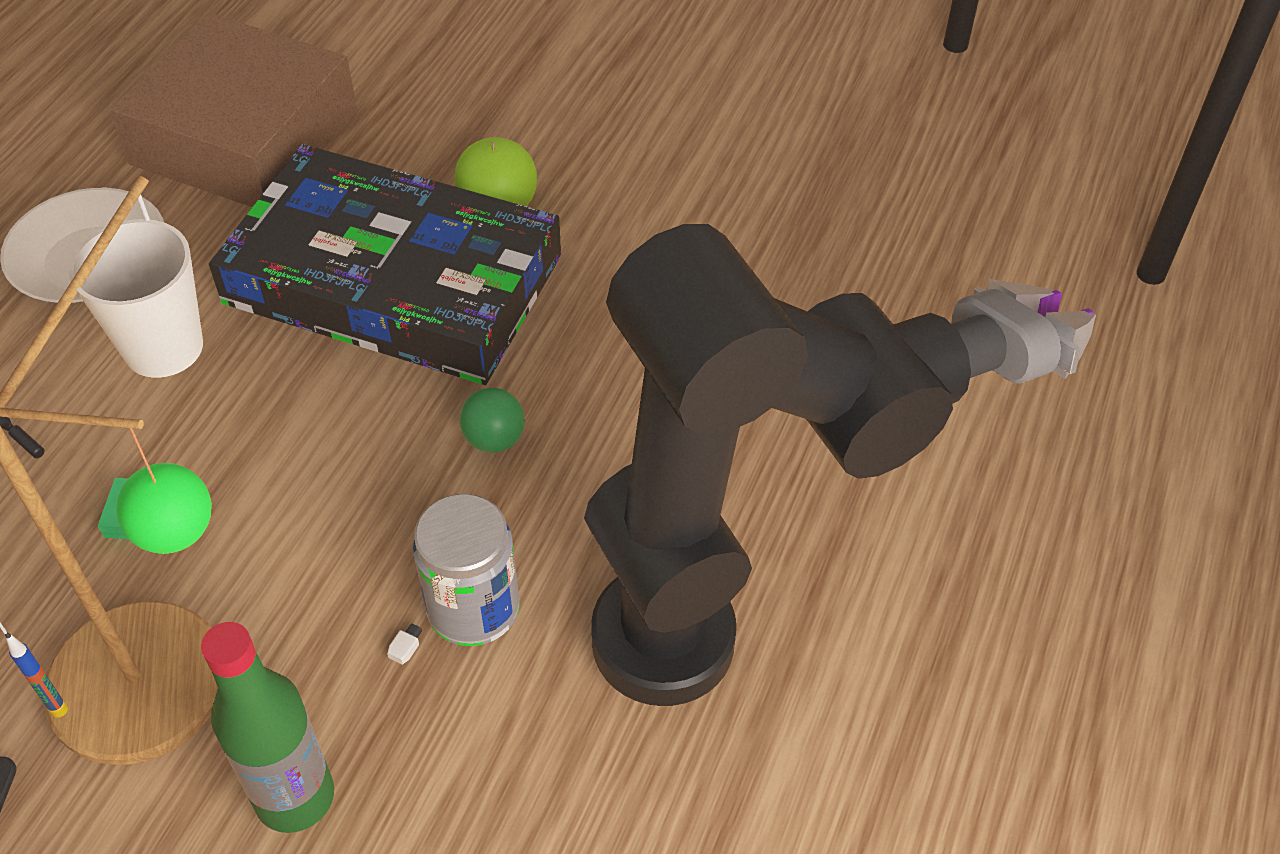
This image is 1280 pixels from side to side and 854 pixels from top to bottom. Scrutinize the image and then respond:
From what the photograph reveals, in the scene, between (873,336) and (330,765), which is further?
(330,765)

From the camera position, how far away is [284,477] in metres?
1.259

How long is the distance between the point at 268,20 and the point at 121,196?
0.325m

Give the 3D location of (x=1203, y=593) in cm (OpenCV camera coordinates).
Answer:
(46.4, 13.7, 119.3)

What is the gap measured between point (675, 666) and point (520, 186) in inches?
20.94

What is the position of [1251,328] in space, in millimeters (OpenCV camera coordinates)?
(579, -93, 1370)

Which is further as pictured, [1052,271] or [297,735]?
[1052,271]

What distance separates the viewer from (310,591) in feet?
3.902

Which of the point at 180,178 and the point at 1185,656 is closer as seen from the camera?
the point at 1185,656

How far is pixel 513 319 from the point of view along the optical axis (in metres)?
1.340

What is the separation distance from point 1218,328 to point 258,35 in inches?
39.64

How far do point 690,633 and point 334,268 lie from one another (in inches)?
19.69

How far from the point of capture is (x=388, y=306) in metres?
1.305

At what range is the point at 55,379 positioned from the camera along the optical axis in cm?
132.4

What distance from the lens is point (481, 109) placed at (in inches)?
61.20

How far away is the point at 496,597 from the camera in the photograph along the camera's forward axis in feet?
3.648

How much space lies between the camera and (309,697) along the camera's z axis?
1.131 meters

